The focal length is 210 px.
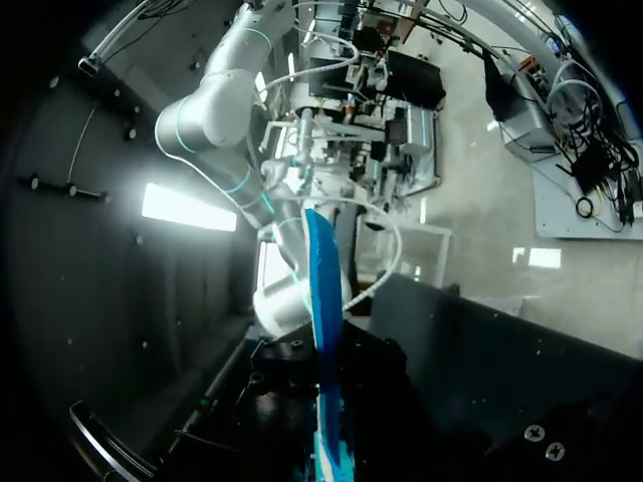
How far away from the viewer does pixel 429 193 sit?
1.689 metres

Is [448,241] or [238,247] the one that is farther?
[238,247]

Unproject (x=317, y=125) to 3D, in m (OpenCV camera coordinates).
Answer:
(-0.116, -1.115, 1.676)

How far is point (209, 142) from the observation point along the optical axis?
269 millimetres

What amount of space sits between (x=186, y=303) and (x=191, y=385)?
1698mm

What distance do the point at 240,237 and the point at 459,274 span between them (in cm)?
616.8

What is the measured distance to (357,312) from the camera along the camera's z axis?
1.444 metres

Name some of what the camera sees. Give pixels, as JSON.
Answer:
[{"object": "insole", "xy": [324, 331]}]

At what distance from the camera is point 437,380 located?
273 millimetres

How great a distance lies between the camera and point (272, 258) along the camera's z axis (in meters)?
6.693

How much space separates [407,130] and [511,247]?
50.55 inches

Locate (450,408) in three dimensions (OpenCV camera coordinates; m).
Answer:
(0.181, 0.242, 0.214)

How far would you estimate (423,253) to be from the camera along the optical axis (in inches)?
65.77

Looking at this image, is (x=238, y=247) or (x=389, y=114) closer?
(x=389, y=114)

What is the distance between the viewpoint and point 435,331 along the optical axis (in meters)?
0.320

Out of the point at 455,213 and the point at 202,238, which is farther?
the point at 202,238

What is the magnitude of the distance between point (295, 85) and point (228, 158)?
7004 mm

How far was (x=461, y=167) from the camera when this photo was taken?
1.217 metres
